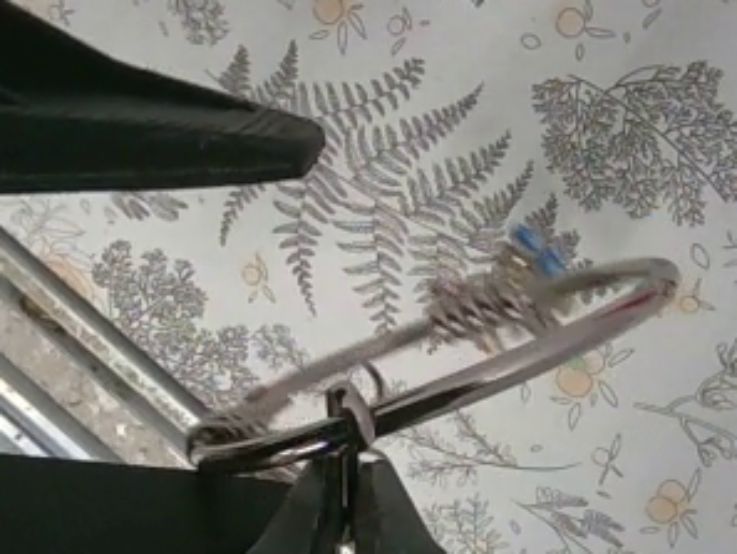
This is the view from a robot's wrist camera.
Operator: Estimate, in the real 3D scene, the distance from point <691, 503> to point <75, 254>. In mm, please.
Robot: Around 253 mm.
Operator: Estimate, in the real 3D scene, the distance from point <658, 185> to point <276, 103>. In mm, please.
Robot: Around 135 mm.
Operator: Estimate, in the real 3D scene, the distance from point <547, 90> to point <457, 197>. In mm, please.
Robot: Around 47 mm.
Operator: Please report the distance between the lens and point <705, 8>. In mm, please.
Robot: Around 310 mm.
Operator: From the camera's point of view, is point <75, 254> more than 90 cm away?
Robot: Nope.
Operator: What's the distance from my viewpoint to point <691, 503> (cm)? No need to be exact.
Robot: It's about 35 cm away.
